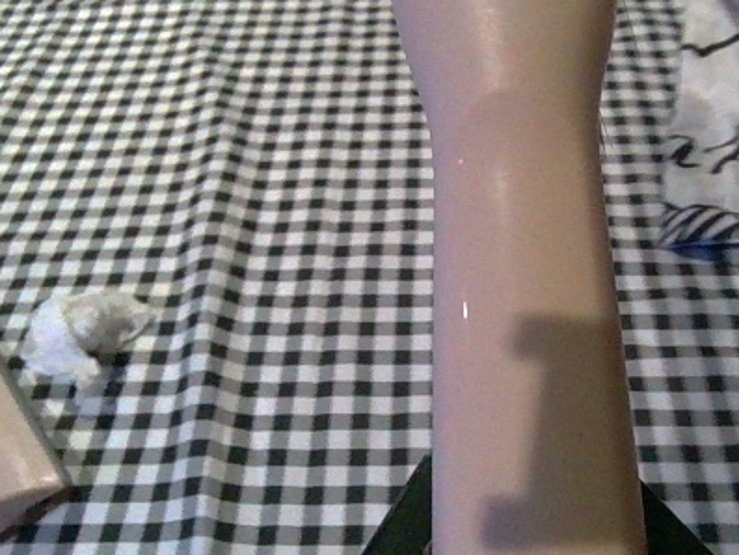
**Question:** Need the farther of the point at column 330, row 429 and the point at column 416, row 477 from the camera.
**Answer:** Out of the point at column 330, row 429 and the point at column 416, row 477, the one further from the camera is the point at column 330, row 429.

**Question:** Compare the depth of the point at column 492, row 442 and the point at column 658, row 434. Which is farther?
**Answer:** Looking at the point at column 492, row 442 and the point at column 658, row 434, the one further back is the point at column 658, row 434.

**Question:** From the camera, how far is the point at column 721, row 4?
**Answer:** The point at column 721, row 4 lies at roughly 57.0 cm from the camera.

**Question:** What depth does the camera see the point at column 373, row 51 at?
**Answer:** The distance from the camera to the point at column 373, row 51 is 60.9 cm.

